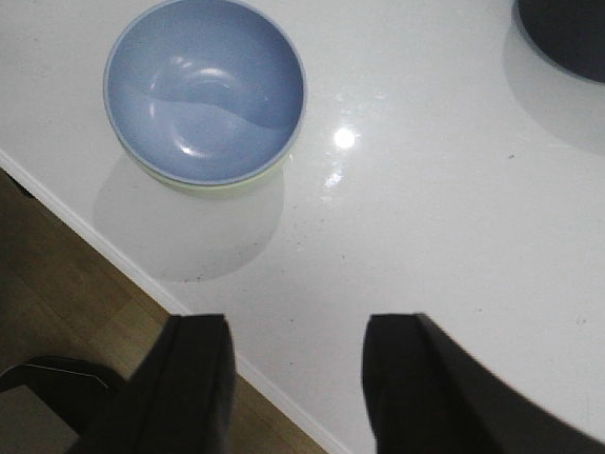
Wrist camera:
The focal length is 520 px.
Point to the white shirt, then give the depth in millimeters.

I'd need a view that shows the white shirt, and this one doesn't.

